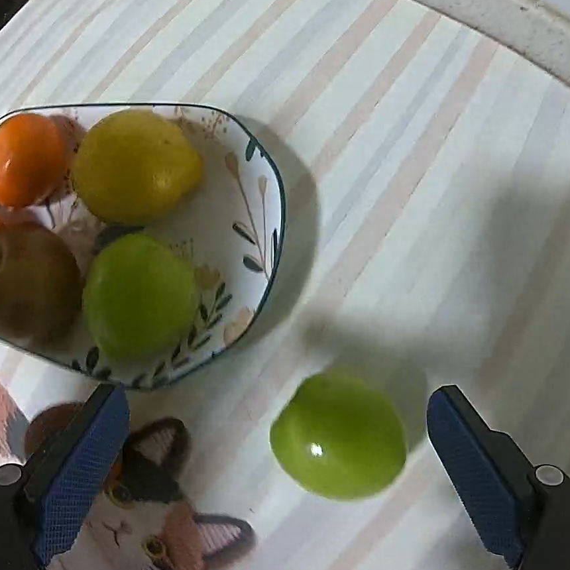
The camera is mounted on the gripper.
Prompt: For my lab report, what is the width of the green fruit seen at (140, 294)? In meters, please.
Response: 0.056

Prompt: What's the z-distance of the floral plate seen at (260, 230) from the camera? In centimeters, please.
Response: 20.4

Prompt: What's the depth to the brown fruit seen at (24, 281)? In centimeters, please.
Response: 17.4

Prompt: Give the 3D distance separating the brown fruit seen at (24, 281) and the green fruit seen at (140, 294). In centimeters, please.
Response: 6.4

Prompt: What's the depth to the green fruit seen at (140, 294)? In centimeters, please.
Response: 17.1

